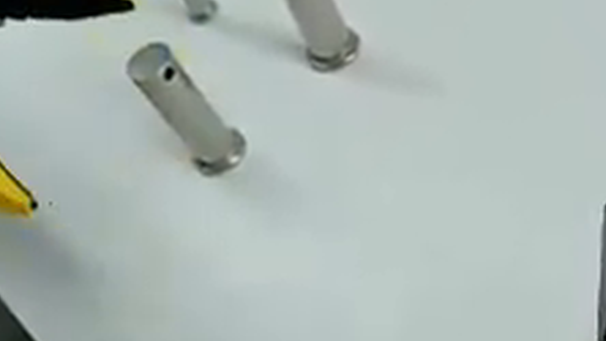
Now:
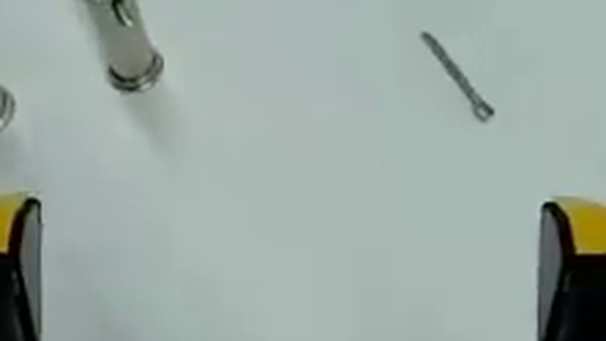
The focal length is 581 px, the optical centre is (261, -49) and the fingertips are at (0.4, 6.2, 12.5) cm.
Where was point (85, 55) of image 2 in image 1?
[284, 67]
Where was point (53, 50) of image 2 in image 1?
[251, 80]
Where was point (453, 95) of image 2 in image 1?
out of view
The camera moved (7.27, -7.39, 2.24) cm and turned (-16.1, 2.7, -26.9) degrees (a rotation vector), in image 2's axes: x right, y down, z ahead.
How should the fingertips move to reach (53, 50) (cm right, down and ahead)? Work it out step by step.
Same point in image 1: (251, 80)
Lens distortion: noticeable, but triangulation still works here
Without the rotation = (251, 80) rotated by (16.1, -2.7, 26.9) degrees = (206, -104)
Parallax in y = -104 - 50 = -154 px
Pixels from centre = -104 - (-49) = -55 px
Depth = (focal length × move down - pixels from centre × move ahead) / parallax = (581 × (-7.39) - (-55) × 2.24) / (-154) = (-4293.59 - (-123.2)) / (-154) = -4170.39 / (-154) = 27.1 cm
Right of the camera ≈ -10.3 cm
Down from the camera ≈ 4.9 cm
Offset = (right, down, depth) - fingertips = (-10.3, 4.9, 27.1) - (0.4, 6.2, 12.5) = (-10.7, -1.3, 14.6) cm
Between the fingers? no
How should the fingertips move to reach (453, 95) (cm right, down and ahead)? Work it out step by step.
Same point in image 1: out of view, so can't triangulate
Estimated depth ≈ 24.6 cm
Right of the camera ≈ 8.6 cm
Down from the camera ≈ 6.5 cm
Offset = (right, down, depth) - fingertips = (8.6, 6.5, 24.6) - (0.4, 6.2, 12.5) = (8.2, 0.3, 12.1) cm
Between the fingers? no
